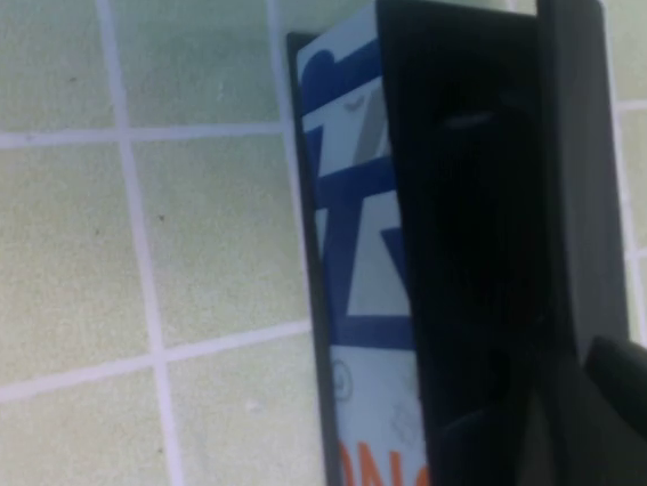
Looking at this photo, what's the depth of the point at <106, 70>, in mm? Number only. 149
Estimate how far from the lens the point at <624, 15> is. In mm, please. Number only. 241
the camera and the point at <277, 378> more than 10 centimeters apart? Yes.
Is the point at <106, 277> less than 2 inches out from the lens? No.
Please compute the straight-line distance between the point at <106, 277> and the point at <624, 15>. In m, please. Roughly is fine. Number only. 0.20
